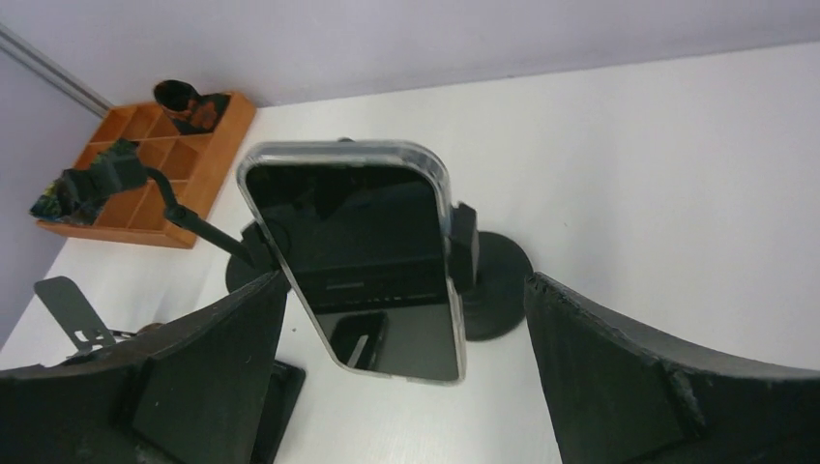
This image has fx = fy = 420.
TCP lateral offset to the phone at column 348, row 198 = 1.9 cm to the left.
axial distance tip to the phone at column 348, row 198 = 2.1 cm.
